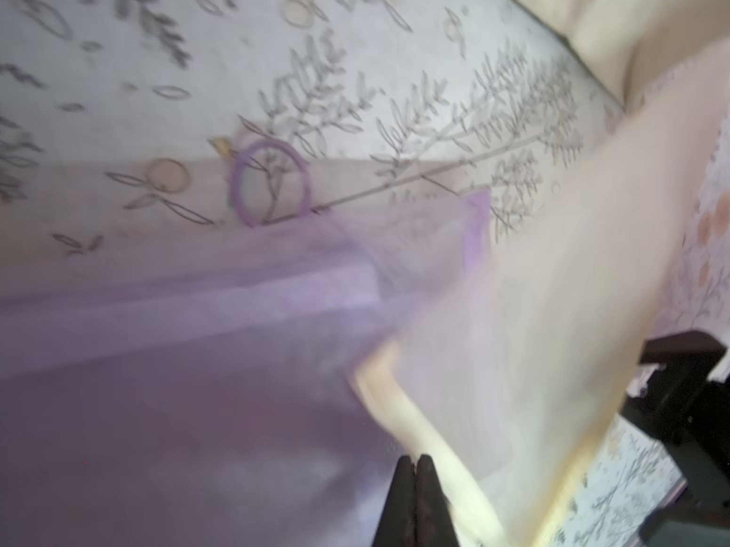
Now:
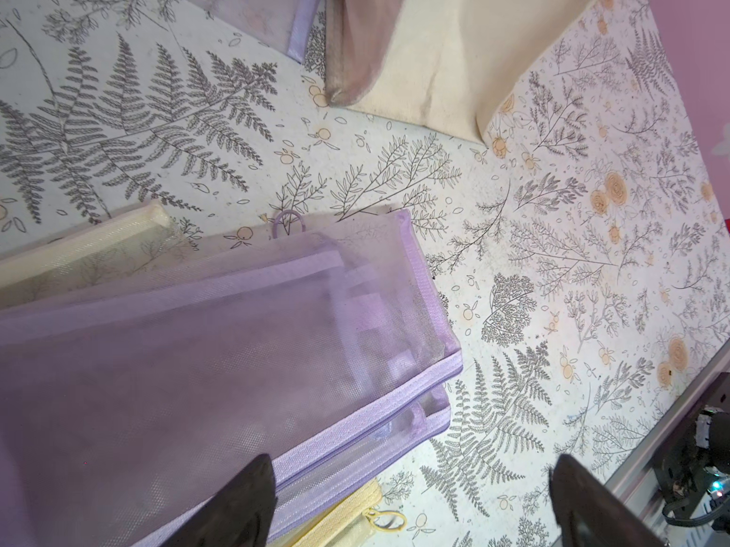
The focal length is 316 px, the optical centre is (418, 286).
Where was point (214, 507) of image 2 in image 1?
on the gripper
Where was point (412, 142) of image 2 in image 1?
[533, 62]
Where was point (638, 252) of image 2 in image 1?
[714, 300]
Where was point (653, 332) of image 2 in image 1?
hidden
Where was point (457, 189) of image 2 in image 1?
[571, 172]
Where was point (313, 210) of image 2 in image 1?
[335, 153]
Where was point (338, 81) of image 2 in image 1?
out of view
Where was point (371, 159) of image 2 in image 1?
[462, 74]
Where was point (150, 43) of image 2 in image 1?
out of view
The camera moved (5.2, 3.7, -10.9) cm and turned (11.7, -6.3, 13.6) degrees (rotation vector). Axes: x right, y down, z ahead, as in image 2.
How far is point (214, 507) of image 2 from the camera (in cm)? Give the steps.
Same point in image 1: it moves with the camera, so can't triangulate
Estimated depth ≈ 7.1 cm
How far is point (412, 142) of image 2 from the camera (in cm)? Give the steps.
Same point in image 1: (533, 62)
Lens distortion: small, but non-square pixels can throw off triangulation
Estimated depth ≈ 25.9 cm
